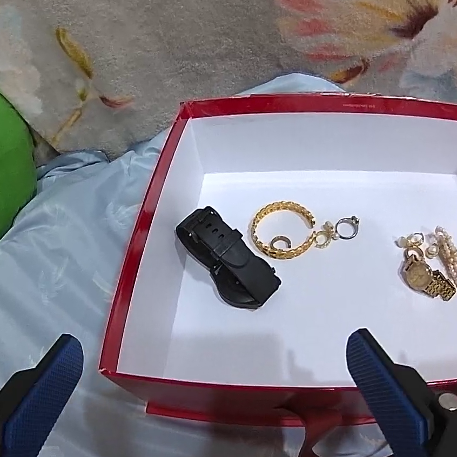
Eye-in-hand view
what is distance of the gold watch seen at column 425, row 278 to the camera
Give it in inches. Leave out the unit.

8.7

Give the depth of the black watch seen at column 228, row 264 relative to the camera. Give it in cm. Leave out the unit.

23.5

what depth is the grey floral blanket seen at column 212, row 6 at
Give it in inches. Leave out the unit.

10.2

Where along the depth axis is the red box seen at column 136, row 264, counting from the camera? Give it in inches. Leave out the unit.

7.6

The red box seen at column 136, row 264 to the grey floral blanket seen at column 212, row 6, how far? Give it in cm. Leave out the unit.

24.6

